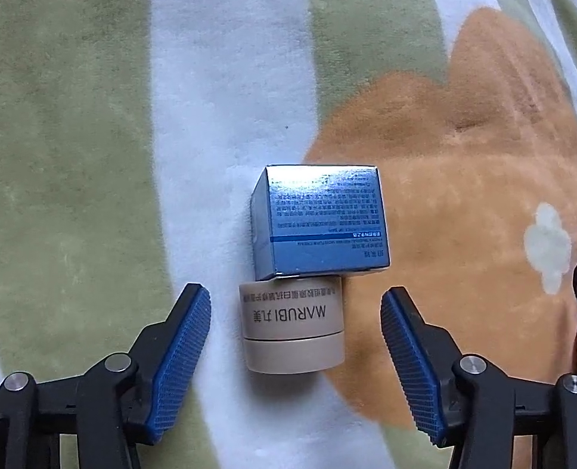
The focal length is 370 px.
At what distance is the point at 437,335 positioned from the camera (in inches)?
3.61

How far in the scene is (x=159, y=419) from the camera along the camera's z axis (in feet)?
0.24

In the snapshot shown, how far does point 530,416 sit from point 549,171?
158 millimetres

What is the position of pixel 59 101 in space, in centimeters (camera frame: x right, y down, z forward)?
(-7.8, -4.3, 10.1)

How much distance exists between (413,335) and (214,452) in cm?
7.8

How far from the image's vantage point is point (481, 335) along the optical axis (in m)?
0.14

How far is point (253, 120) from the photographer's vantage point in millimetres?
125

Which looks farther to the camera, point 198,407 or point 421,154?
point 421,154

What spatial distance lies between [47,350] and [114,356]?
0.125ft

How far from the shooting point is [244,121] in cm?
12.4

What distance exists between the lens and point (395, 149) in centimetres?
14.1

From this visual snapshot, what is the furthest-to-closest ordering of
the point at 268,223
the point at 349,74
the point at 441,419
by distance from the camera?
the point at 349,74 > the point at 268,223 > the point at 441,419

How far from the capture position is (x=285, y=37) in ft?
0.42

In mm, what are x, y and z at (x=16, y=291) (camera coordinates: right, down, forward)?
(-87, 20, 94)

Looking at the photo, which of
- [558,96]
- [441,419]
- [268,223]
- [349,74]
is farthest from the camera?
[558,96]

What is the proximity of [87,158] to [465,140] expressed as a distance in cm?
15.5

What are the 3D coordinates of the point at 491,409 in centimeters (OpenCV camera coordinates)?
(4.3, 3.9, 6.4)

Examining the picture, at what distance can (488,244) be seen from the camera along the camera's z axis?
0.15m

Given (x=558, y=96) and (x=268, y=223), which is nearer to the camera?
(x=268, y=223)

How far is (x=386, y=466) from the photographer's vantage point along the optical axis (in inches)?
4.91

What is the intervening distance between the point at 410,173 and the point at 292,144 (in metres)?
0.05

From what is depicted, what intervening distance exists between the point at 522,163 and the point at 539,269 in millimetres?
56

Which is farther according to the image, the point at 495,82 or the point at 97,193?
the point at 495,82
